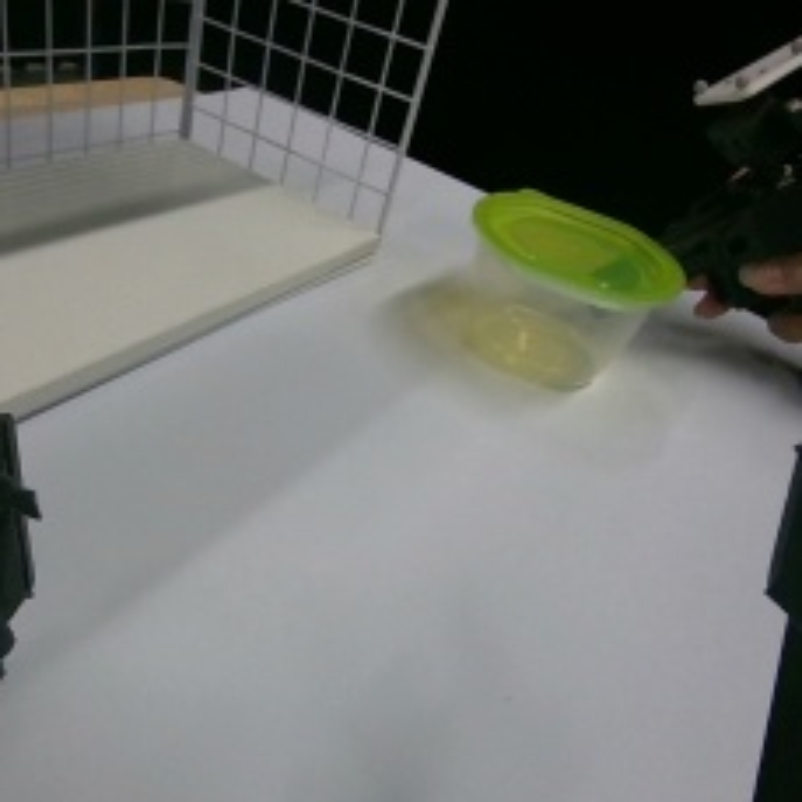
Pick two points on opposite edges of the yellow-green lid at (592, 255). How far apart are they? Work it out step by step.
Physical span ~ 10.6 cm
Endpoints: (482, 200), (673, 296)
Span in pixels = sqrt((673 - 482)**2 + (296 - 200)**2) = 214 px
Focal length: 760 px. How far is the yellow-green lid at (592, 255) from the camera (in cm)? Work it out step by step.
Distance from the camera = focal length * physical span / span in pixels = 760 * 10.6 / 214 = 37.6 cm
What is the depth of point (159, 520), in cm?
24.6
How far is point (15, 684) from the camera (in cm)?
19.2
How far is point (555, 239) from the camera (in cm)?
39.7
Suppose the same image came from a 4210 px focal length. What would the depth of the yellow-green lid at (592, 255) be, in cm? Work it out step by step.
Distance from the camera = focal length * physical span / span in pixels = 4210 * 10.6 / 214 = 208.5 cm
